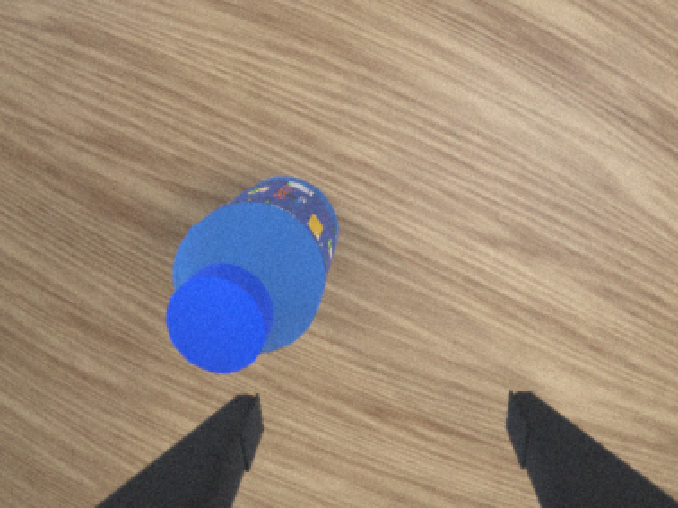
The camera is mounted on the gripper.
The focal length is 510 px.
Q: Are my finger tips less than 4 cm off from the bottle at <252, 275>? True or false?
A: false
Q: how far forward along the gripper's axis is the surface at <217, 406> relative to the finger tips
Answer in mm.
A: 143 mm
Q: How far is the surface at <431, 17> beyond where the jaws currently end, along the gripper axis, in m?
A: 0.140 m
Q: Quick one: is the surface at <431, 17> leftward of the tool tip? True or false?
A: false
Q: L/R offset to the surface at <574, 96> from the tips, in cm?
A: right: 9.8 cm
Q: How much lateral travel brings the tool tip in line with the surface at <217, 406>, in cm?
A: left: 9.7 cm
